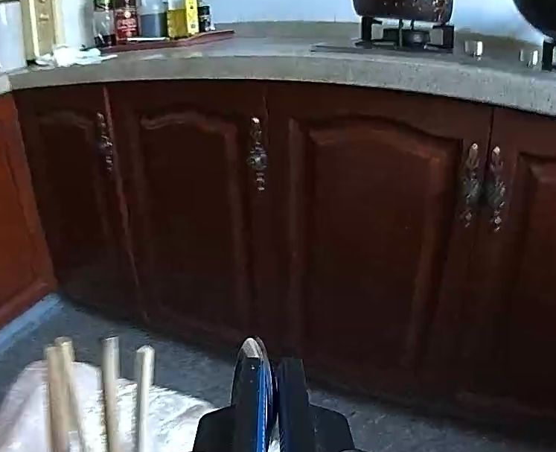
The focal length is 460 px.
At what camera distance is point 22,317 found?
127.0 centimetres

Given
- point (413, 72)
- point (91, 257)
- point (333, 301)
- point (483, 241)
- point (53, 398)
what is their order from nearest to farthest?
point (53, 398)
point (413, 72)
point (483, 241)
point (333, 301)
point (91, 257)

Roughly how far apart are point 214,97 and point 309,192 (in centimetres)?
25.8

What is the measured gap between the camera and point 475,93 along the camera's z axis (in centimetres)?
64.1

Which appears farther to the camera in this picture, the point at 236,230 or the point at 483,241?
the point at 236,230

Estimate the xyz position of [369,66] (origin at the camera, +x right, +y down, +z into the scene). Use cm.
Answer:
(14.7, -25.6, 69.7)

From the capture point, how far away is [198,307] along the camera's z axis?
113.9 centimetres

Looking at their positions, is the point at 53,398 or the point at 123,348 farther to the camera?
the point at 123,348

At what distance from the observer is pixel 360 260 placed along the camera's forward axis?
0.878 m

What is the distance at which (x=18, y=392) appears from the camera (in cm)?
40.4

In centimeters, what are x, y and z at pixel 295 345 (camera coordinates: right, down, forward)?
(4.3, 28.2, 105.7)

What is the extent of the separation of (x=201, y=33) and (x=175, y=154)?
1.507ft

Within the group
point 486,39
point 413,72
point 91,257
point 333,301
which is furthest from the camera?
point 91,257

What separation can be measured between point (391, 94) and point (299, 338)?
59.1 cm

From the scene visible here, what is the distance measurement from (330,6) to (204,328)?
966 millimetres

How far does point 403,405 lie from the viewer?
3.350 feet

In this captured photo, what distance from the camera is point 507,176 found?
2.251ft

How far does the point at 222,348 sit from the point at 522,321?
74.4cm

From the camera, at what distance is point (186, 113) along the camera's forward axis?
0.899 m

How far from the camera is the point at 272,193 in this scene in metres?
0.898

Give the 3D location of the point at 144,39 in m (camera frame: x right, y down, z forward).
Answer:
(-0.370, -0.530, 1.179)

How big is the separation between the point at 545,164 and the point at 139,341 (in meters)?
1.130

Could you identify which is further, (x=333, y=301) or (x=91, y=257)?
(x=91, y=257)
